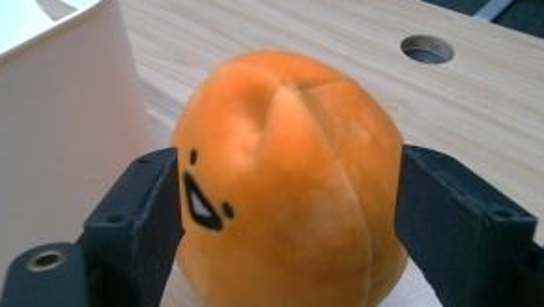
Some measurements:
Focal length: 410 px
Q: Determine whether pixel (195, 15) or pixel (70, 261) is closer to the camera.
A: pixel (70, 261)
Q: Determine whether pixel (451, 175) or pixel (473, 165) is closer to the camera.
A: pixel (451, 175)
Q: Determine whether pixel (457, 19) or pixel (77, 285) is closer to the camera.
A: pixel (77, 285)
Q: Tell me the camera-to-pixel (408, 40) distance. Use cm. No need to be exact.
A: 41
